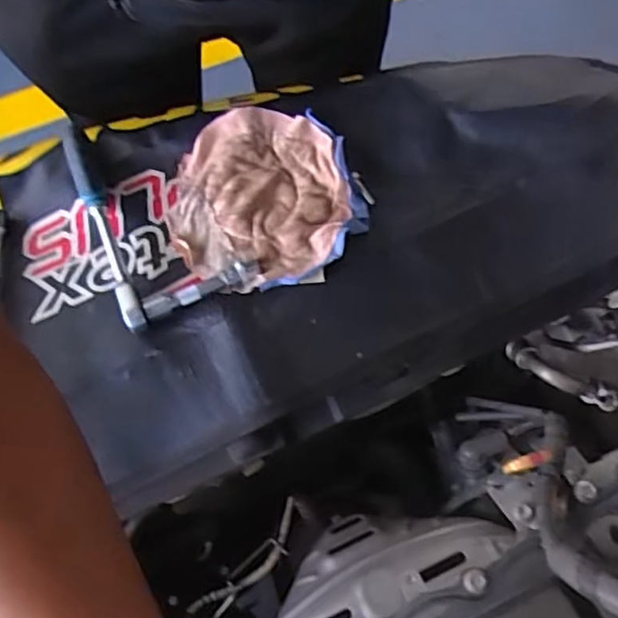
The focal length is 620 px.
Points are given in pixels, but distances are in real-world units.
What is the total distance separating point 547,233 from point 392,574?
30.9 centimetres

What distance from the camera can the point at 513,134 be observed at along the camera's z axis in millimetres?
514

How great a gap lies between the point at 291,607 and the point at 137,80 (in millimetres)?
580

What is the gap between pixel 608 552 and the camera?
1.262 feet

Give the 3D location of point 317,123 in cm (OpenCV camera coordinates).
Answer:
(0.8, -15.7, 53.3)

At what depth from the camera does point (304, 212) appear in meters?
0.510

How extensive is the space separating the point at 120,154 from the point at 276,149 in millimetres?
132

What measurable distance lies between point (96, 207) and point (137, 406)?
0.542 feet

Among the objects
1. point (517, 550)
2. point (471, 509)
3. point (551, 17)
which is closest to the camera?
point (517, 550)

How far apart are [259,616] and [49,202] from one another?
1.903 ft

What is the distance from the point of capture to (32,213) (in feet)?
1.766

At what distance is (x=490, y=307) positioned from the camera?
49.6 cm

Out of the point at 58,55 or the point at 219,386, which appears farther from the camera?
the point at 58,55

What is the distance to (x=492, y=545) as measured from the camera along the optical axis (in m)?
0.522

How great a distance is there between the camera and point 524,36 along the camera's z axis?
1.518 meters

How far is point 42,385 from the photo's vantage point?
28.9 centimetres

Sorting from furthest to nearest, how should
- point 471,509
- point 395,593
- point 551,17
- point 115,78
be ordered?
point 551,17 > point 115,78 > point 471,509 > point 395,593

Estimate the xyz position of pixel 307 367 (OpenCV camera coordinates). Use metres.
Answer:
(-0.001, 0.044, 0.472)

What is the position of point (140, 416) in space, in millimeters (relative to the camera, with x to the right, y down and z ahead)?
(-122, 78, 458)

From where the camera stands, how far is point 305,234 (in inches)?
19.77

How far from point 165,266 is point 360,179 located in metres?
0.176

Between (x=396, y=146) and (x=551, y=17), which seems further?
(x=551, y=17)

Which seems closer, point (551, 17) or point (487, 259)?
point (487, 259)
